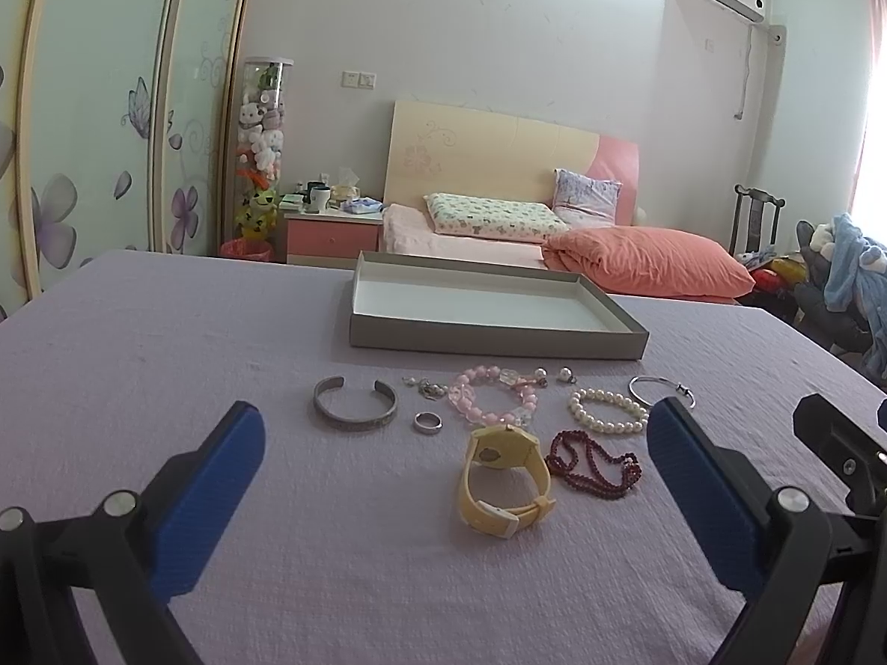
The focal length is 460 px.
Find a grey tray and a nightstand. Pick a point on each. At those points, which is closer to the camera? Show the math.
Grey tray: pixel (489, 336), depth: about 44.9 cm
Nightstand: pixel (334, 230), depth: about 207.8 cm
Comparison: 44.9 < 207.8
Closer to the camera: grey tray
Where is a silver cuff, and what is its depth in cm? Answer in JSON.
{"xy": [355, 405], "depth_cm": 34.7}
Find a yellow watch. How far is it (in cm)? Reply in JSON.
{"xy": [504, 482], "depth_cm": 28.8}
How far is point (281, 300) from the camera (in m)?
0.505
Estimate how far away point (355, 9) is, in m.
2.050
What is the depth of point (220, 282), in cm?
51.8
